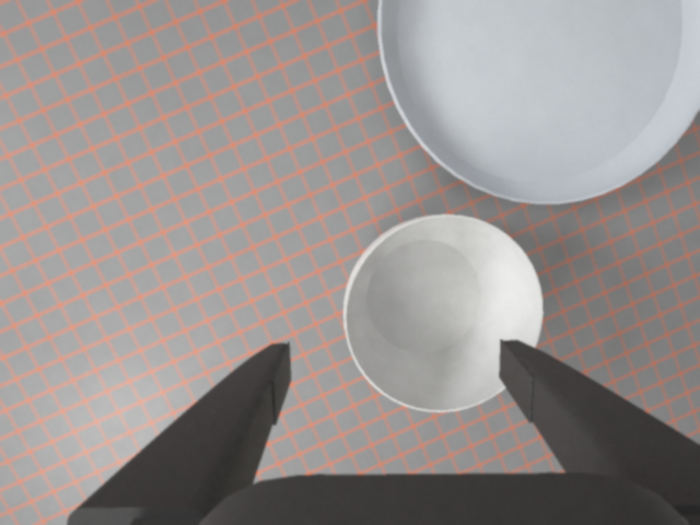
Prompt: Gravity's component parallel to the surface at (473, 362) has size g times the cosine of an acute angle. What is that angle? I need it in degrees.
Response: Approximately 25°

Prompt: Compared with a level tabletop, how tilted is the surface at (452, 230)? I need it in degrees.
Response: Approximately 62°

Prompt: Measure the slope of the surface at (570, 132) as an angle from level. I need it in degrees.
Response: Approximately 0°

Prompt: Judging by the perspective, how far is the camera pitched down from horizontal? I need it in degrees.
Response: Approximately 81°

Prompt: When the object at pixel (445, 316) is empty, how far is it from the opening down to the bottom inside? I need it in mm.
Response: Approximately 66 millimeters

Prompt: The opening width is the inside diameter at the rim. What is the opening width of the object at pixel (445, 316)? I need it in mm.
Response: Approximately 139 millimeters

